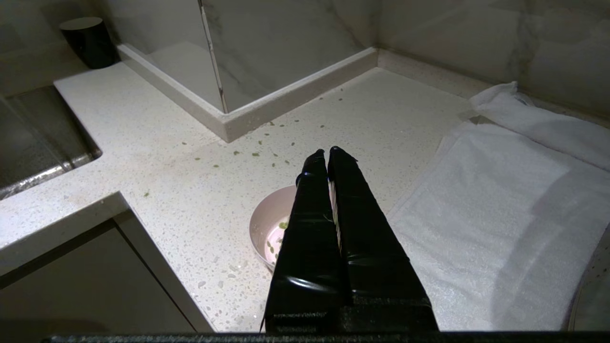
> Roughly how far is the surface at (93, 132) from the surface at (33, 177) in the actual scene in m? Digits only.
0.39
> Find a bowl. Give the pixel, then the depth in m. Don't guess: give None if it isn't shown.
(265, 223), 0.37 m
